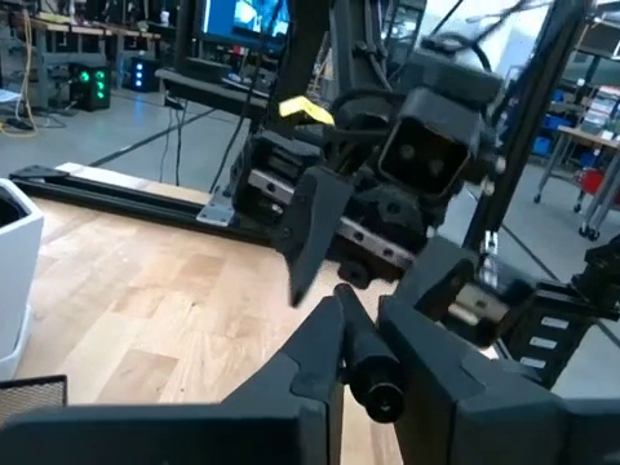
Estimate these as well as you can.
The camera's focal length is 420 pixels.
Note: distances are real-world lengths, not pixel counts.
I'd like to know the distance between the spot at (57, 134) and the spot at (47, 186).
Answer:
345.0 centimetres
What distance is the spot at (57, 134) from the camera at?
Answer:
355.2 centimetres
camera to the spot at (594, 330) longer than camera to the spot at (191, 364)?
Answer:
yes
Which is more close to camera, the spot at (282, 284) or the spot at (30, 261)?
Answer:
the spot at (30, 261)
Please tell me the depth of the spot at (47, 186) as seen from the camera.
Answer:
65.8 centimetres
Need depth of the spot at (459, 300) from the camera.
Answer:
24.4 centimetres
